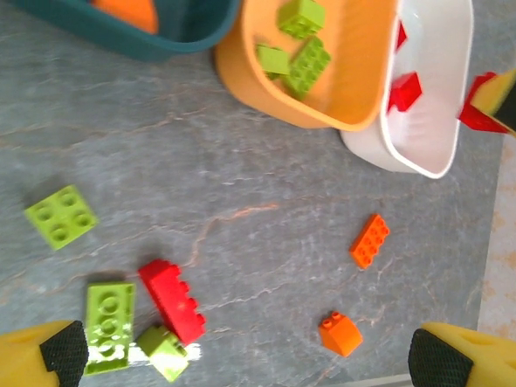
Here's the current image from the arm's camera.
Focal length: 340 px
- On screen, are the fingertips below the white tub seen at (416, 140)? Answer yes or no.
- Yes.
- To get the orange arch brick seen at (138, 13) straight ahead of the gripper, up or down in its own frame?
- Move the gripper up.
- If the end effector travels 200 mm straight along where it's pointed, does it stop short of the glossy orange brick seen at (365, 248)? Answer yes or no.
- yes
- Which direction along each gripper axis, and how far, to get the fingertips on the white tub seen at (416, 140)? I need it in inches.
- Shift 8.7 in right, 1.6 in down and 15.0 in forward.
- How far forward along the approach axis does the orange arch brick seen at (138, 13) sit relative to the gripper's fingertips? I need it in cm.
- Still 18.8 cm.
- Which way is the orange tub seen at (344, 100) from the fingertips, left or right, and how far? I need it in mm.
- From here, 99 mm right.
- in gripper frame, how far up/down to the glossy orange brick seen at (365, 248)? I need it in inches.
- It's 5.9 in down.
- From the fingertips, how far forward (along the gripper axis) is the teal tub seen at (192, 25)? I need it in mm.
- 234 mm or so.
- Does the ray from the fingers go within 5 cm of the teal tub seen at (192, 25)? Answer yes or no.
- no
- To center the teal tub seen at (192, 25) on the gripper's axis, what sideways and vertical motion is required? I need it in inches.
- The sideways and vertical offset from the gripper's axis to the teal tub seen at (192, 25) is 1.8 in left and 3.4 in up.
